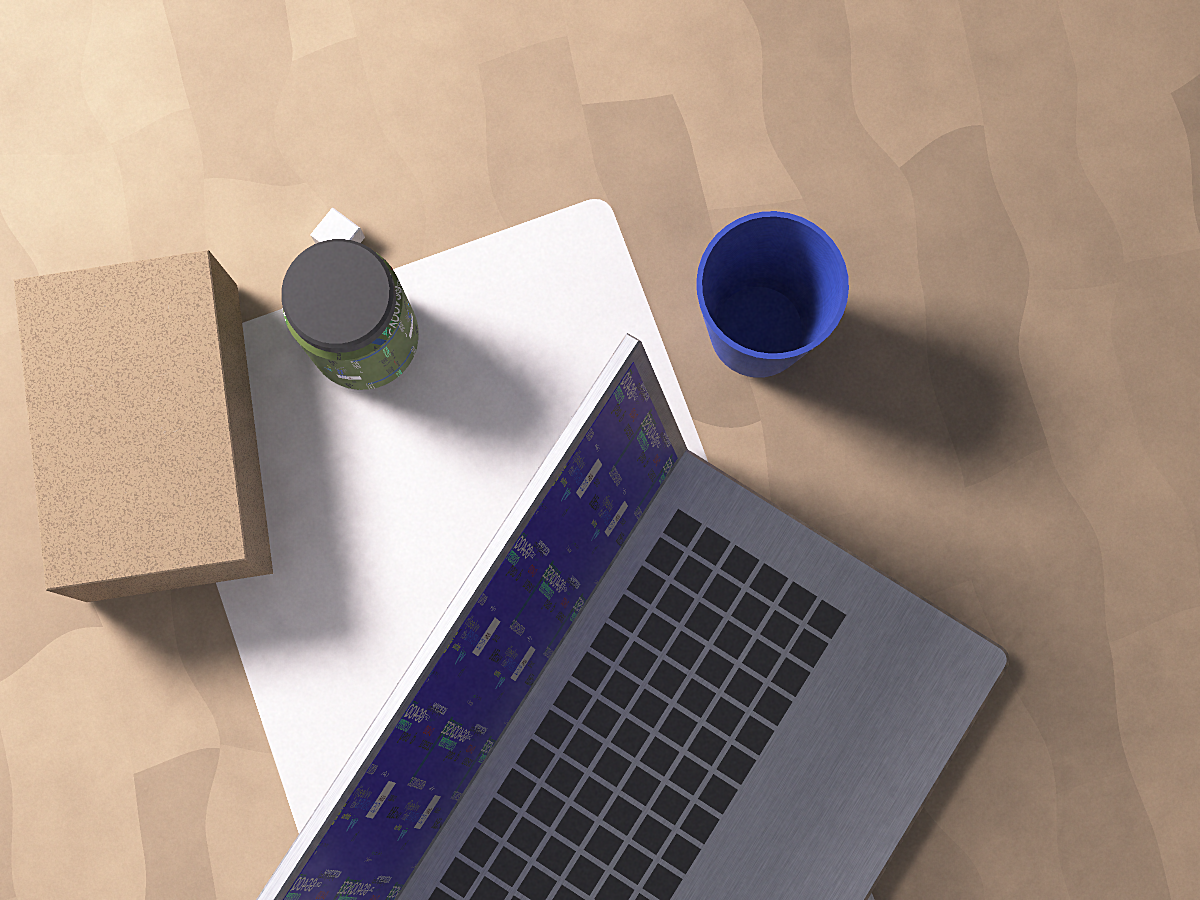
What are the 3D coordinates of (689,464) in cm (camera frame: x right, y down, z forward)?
(5.1, 0.8, 104.9)

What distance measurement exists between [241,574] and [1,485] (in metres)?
0.15

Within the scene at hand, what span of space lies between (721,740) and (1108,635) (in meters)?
0.23

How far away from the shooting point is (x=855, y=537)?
1.05m

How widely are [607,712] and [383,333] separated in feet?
0.80

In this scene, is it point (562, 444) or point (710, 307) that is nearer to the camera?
point (562, 444)

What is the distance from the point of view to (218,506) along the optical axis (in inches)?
38.69

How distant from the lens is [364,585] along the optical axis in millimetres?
1052

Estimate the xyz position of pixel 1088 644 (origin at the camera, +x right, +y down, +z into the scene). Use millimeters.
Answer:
(275, 109, 1043)

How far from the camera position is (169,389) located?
3.259 feet

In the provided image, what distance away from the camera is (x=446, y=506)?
105.9cm

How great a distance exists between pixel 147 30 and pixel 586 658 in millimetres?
458

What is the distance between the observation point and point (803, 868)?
1.01 metres

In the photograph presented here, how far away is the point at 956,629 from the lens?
1.03 m

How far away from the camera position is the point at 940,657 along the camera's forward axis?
1.03m
